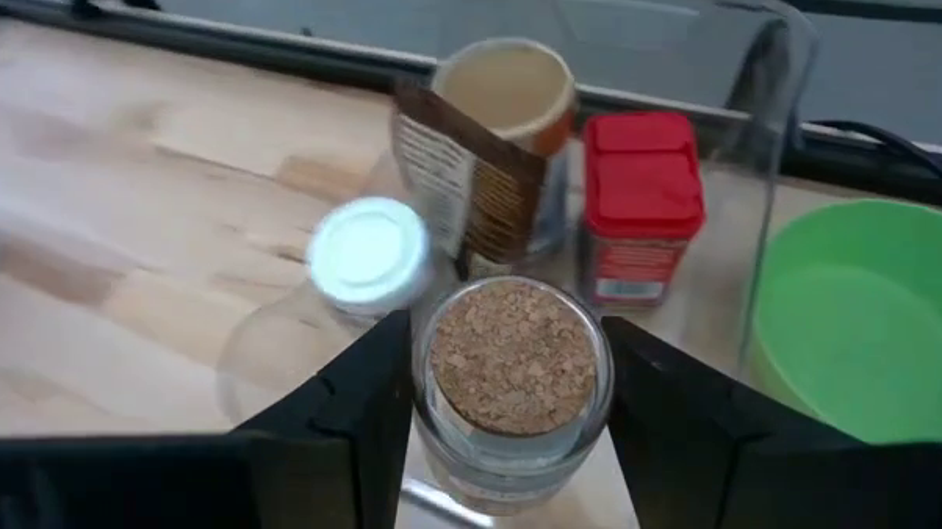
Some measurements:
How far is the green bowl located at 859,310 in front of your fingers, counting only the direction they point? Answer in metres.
0.14 meters
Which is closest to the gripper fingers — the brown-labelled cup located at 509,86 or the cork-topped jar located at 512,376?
the cork-topped jar
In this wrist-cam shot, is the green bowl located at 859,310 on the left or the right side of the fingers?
right
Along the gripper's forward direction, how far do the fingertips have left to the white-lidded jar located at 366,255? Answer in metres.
0.08 meters
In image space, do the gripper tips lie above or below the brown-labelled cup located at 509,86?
below
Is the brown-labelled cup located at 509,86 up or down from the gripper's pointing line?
up
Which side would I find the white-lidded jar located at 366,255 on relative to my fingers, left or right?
left
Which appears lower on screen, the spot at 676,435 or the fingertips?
the spot at 676,435
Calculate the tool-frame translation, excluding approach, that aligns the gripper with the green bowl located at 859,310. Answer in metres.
right 0.19 meters, down 0.06 meters
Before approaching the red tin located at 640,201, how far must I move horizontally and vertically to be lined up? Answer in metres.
right 0.06 meters, up 0.00 meters
